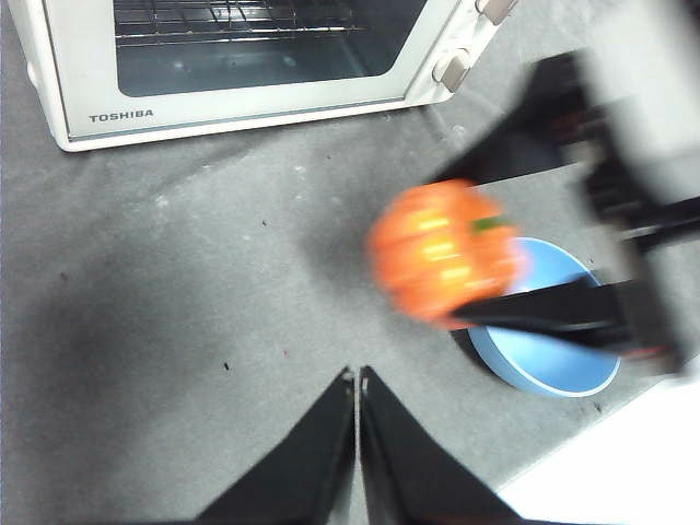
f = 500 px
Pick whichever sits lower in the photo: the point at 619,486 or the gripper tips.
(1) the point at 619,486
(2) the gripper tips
1
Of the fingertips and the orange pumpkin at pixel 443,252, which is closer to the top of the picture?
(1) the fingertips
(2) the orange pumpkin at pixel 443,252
2
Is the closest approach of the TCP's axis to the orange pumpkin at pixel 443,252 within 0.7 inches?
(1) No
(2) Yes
1
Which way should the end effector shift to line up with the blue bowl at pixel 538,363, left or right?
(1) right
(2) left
1
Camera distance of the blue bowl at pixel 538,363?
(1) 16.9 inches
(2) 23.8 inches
1
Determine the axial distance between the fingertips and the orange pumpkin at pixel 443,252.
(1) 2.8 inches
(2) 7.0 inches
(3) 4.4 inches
3
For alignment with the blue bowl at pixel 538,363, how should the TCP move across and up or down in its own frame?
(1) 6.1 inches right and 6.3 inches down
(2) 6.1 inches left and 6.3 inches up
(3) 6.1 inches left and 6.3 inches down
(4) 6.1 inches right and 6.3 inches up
1
